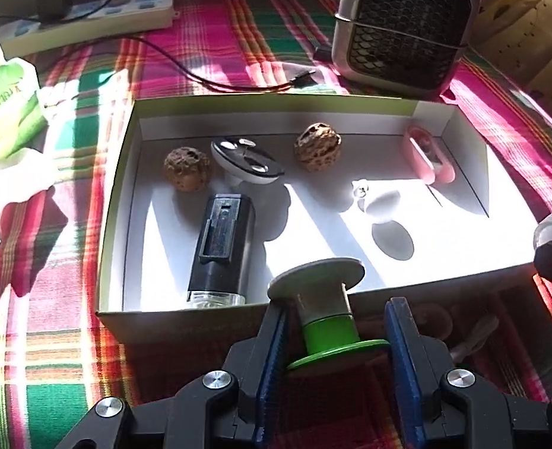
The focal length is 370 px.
Query: depth of pixel 95,388
Result: 145 mm
Query: depth of pixel 211,407
Result: 71 mm
Query: depth of pixel 204,155
Result: 209 mm
Query: depth of pixel 322,40
Result: 373 mm
